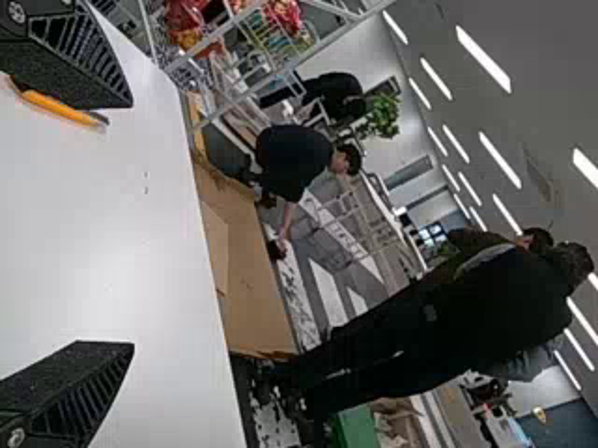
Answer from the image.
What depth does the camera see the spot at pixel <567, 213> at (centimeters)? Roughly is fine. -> 533 cm
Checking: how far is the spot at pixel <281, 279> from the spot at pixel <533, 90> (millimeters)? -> 3447 mm
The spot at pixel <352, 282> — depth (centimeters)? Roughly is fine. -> 498 cm
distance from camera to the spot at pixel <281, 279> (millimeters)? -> 3031 mm
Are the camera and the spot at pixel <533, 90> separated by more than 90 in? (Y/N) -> Y
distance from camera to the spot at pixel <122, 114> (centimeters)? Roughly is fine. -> 69 cm
